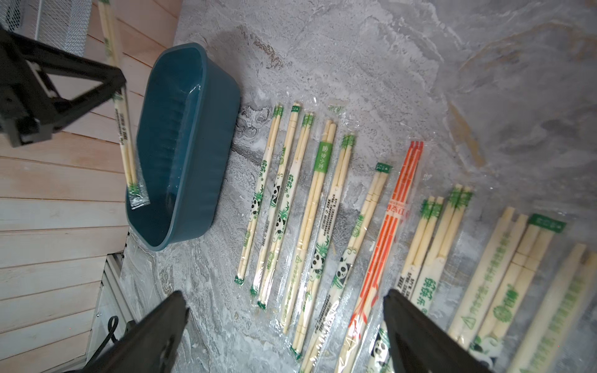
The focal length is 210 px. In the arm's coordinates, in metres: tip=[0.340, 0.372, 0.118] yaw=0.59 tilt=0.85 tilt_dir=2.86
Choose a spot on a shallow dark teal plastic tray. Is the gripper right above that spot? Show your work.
Shallow dark teal plastic tray: at (200, 134)
Going straight down, the gripper lands at: (362, 264)
Error right in the image ≈ -0.160 m
Error up in the image ≈ 0.124 m
Image right, in the arm's axes = (cos(yaw), sin(yaw)) = (cos(0.59), sin(0.59)) = (0.831, 0.556)
Image up, in the arm's axes = (-sin(yaw), cos(yaw)) = (-0.556, 0.831)
Move = error right · image right + error up · image up = -0.160 · (0.831, 0.556) + 0.124 · (-0.556, 0.831) = (-0.202, 0.014) m
New position = tip + move = (0.340, 0.372) + (-0.202, 0.014) = (0.138, 0.386) m
Length of the move = √((-0.202)² + 0.014²) = 0.202 m
Lined up (within 0.02 m)? 0.202 ≥ 0.02, so no
